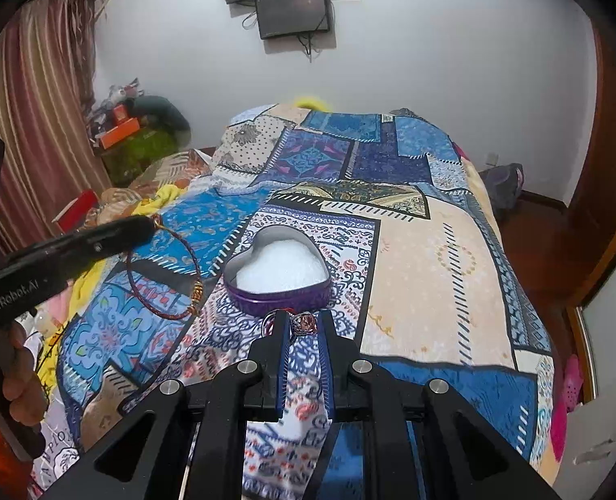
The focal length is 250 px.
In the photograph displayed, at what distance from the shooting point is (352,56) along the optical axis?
106.9cm

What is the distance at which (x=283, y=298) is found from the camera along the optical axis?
8.33 inches

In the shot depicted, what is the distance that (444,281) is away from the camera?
0.25 meters

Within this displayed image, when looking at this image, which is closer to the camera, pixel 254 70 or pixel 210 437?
pixel 210 437

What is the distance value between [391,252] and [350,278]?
0.07 m

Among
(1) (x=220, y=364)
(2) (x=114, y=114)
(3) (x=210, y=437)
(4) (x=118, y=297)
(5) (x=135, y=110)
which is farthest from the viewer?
(5) (x=135, y=110)

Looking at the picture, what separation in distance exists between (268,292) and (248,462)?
145 millimetres

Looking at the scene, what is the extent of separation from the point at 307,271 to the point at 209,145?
1764 millimetres

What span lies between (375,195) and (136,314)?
37.0 centimetres

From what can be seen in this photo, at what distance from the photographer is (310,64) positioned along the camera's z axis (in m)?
1.15

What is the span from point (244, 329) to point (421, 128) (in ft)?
2.45

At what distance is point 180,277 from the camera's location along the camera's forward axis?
0.27m

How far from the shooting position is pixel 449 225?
1.051 ft

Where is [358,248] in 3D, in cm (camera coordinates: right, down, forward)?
(5.9, -0.1, 29.3)

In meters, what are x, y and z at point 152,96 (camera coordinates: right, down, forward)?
(-1.040, -1.054, 1.214)

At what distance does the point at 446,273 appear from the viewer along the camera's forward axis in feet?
0.84

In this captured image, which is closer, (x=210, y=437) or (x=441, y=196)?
(x=210, y=437)

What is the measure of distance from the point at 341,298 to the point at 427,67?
4.782 feet

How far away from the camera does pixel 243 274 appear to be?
236mm

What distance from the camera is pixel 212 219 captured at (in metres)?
0.38

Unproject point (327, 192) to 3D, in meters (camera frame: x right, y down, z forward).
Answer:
(0.030, -0.090, 0.383)

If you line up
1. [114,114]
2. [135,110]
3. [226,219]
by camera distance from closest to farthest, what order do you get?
1. [226,219]
2. [114,114]
3. [135,110]
